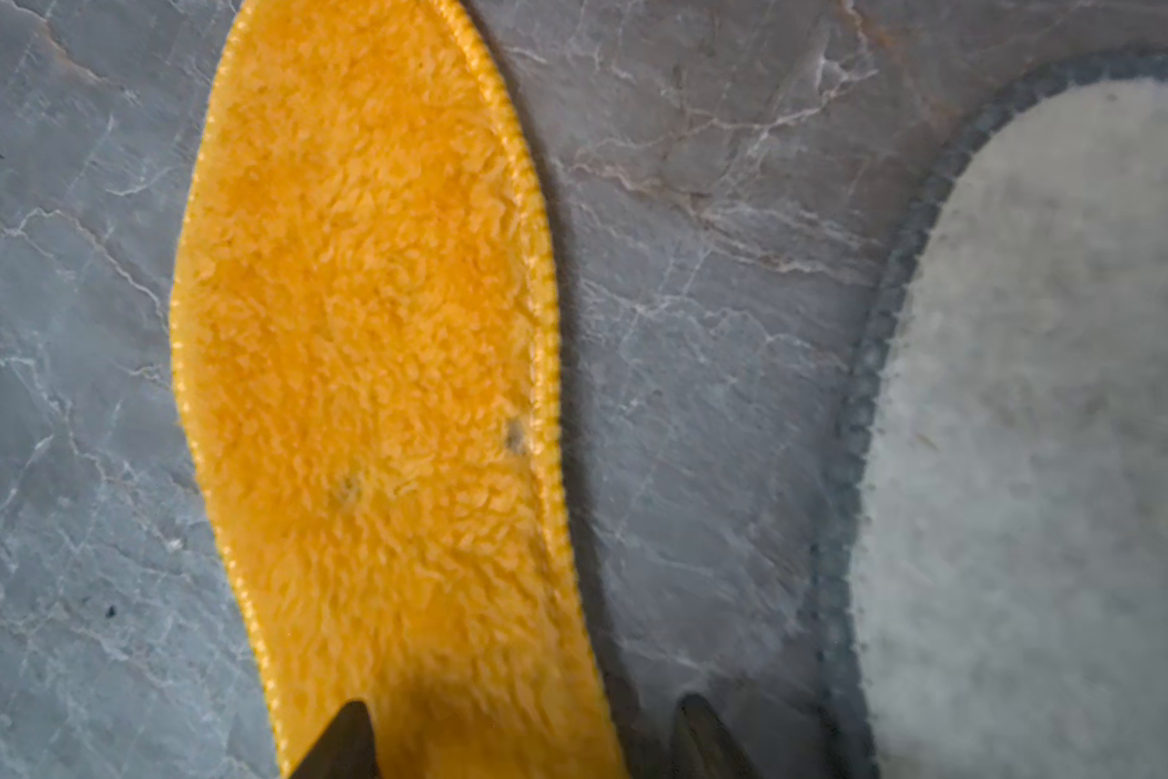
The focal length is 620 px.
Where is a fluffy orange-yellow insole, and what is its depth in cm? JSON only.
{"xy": [362, 295], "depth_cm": 11.7}
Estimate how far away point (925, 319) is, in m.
0.094
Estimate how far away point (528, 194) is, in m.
0.114
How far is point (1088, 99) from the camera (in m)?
0.094
